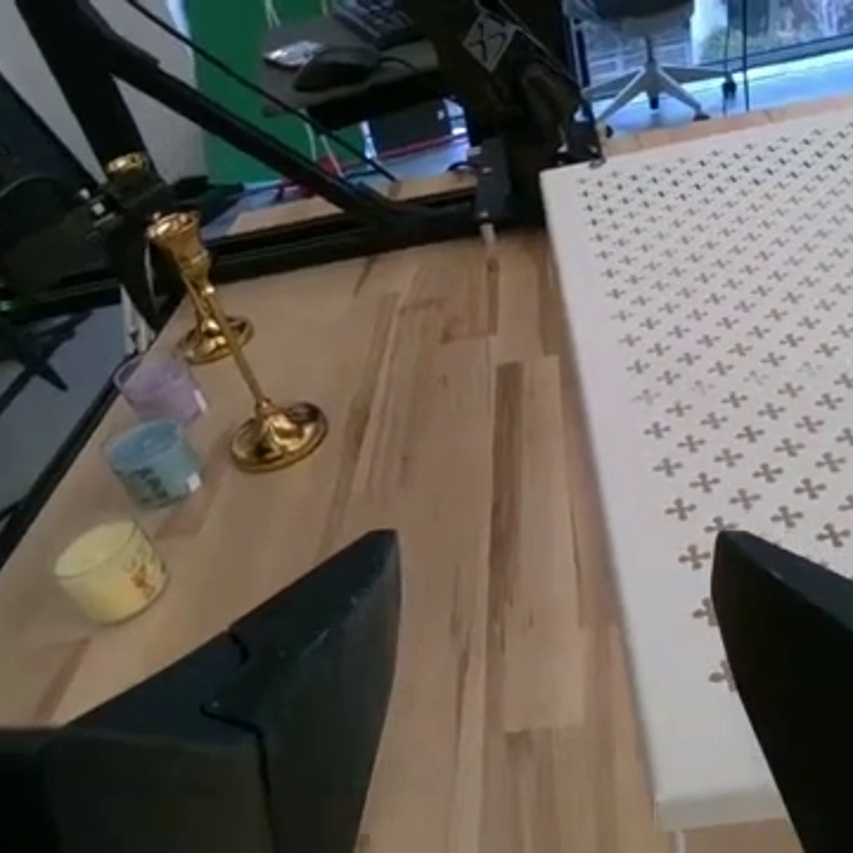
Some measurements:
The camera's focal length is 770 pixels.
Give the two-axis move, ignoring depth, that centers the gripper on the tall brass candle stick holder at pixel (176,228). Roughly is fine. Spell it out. left by one hundred ninety-four millimetres, up by nine millimetres
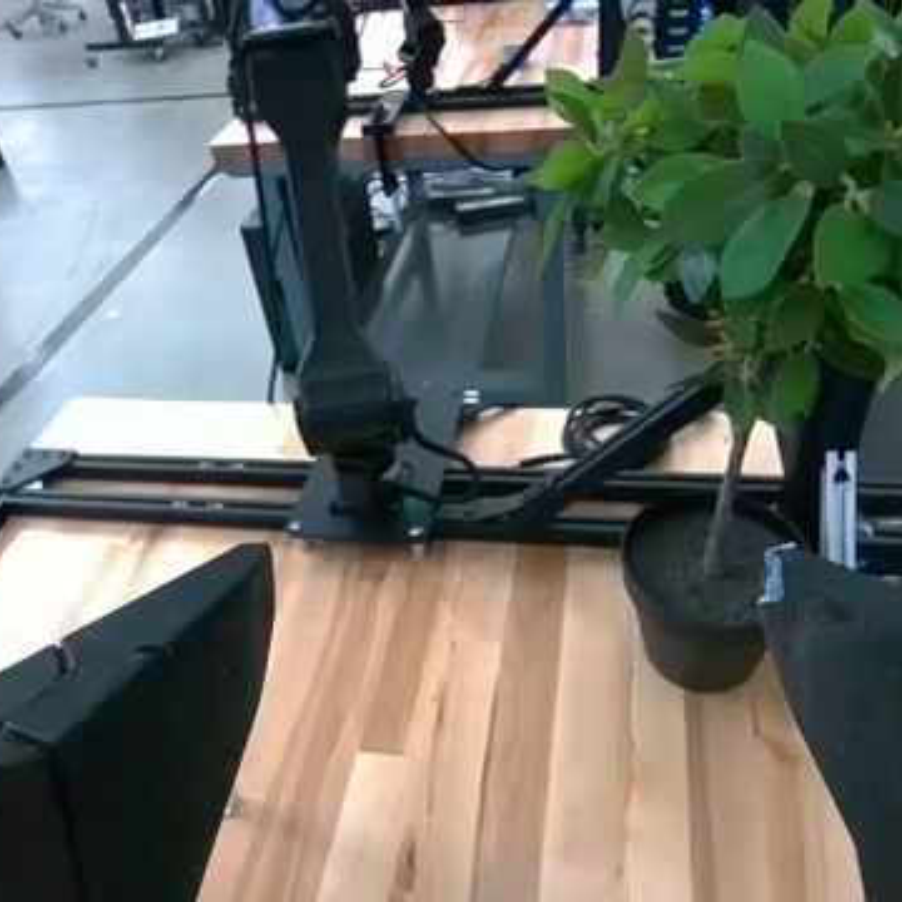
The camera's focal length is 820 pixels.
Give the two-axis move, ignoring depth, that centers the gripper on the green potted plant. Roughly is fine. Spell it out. right by one hundred twenty-eight millimetres, up by fifty-two millimetres
